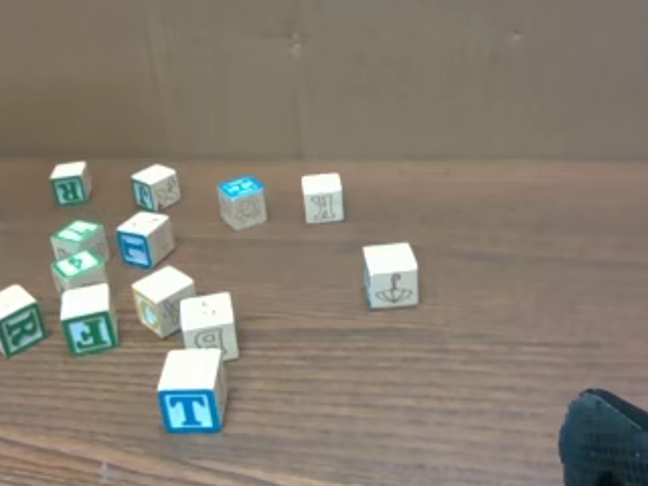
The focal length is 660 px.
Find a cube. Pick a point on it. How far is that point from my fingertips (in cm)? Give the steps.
Where the fingertips would meet: pixel (247, 421), depth ≈ 9.5 cm
Cube: pixel (189, 387), depth ≈ 33.1 cm
Ahead = object depth − fingertip depth = 33.1 − 9.5 = 23.6 cm
Right of the fingertips ≈ -3.0 cm
Down from the fingertips ≈ 7.0 cm
Total distance = √(ahead² + right² + down²) = √(23.6² + (-3.0)² + 7.0²) = 24.8 cm
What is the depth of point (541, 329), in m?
0.38
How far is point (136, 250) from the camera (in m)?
0.49
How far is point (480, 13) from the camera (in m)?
0.54
